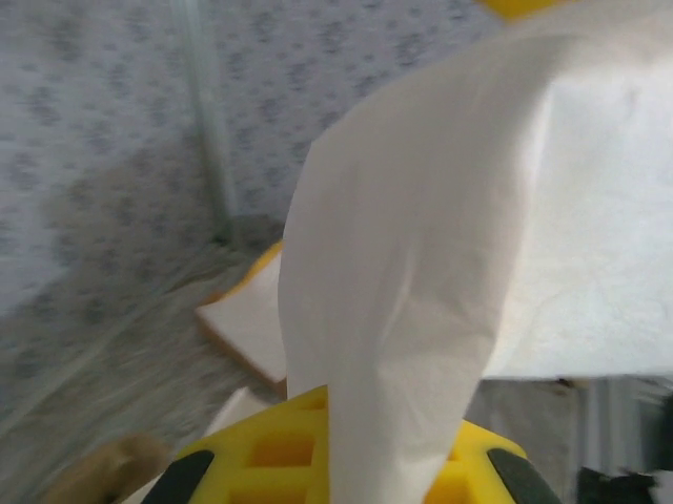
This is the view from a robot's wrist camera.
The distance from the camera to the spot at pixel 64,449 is 21 inches.
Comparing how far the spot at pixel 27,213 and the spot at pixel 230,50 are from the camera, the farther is the spot at pixel 230,50.
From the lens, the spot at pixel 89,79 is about 22 inches away.
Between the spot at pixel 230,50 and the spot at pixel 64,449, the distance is 25 inches.
